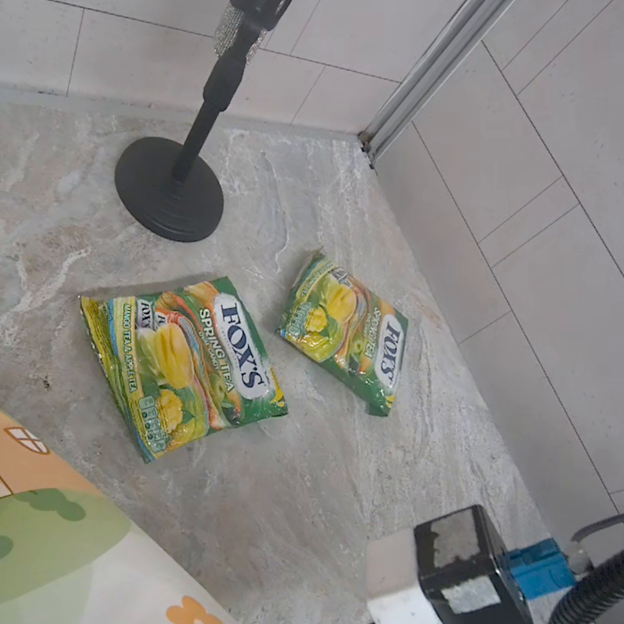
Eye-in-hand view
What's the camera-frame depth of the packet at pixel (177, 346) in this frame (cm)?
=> roughly 44 cm
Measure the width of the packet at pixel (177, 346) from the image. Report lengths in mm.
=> roughly 139 mm
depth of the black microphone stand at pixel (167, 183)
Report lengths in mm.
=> roughly 518 mm
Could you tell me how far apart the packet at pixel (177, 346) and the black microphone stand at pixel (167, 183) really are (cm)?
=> roughly 17 cm
